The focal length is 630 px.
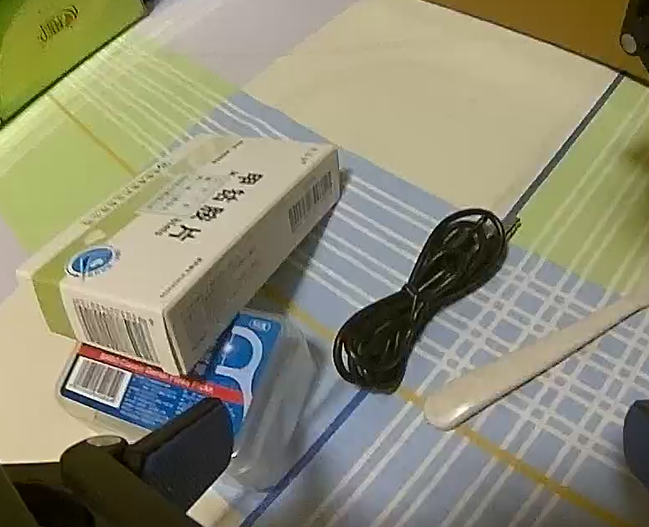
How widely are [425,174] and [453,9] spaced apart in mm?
137

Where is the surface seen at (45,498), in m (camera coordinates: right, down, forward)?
(-0.046, 0.037, 0.089)

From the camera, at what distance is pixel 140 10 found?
0.419 metres

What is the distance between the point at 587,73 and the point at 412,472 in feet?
0.705

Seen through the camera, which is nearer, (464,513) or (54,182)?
(464,513)

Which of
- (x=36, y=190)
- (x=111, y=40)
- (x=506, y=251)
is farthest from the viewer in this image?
(x=111, y=40)

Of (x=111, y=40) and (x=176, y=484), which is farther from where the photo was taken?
(x=111, y=40)

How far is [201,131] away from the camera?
0.324 meters

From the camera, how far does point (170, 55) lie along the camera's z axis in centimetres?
38.3

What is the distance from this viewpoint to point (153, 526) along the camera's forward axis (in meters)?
0.074

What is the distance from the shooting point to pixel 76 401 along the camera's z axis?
0.201 m

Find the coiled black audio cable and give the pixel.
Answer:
(422, 300)

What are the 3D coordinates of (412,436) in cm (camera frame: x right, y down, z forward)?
(2.8, 5.7, 20.0)

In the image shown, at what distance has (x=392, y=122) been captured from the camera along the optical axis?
0.293 metres

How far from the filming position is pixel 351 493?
0.193 metres

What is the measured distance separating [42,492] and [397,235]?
18.4 cm

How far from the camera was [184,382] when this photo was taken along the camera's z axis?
19.2cm

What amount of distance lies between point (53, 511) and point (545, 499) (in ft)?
0.473
